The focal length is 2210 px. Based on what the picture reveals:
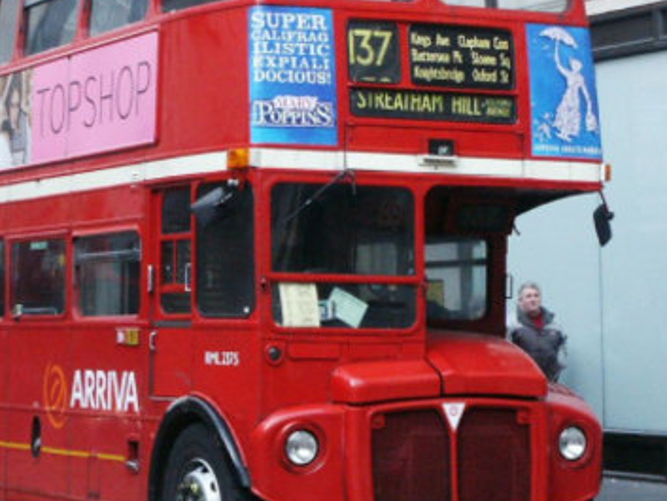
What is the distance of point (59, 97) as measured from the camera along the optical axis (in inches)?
570

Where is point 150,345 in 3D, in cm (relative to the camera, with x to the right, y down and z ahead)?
(-108, 56, 1307)

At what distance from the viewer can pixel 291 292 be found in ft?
38.9

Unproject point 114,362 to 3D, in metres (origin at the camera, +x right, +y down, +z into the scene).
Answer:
(-1.35, 0.69, 13.64)

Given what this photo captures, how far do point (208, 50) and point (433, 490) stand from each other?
2.77 meters

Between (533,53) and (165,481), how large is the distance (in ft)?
10.6

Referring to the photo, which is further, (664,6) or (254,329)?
(664,6)

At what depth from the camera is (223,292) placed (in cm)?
1221

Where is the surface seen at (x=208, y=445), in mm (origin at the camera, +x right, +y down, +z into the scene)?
(-688, 1074, 12196)

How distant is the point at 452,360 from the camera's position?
12.1m

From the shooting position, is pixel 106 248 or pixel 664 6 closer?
pixel 106 248

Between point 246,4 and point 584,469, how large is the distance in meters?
3.15

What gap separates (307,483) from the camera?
11.5 meters

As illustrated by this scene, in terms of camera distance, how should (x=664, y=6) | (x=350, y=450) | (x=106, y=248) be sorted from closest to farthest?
(x=350, y=450), (x=106, y=248), (x=664, y=6)

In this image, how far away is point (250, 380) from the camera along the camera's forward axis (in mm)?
11842

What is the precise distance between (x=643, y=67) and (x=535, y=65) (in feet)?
19.7

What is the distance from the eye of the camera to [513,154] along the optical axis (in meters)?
12.5

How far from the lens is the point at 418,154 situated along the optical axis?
12202mm

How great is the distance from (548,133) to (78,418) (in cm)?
370

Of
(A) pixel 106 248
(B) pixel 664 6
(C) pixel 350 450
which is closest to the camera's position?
(C) pixel 350 450

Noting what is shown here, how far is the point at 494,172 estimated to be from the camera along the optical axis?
12476 mm

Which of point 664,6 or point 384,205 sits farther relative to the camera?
point 664,6

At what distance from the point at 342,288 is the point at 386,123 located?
0.94 metres
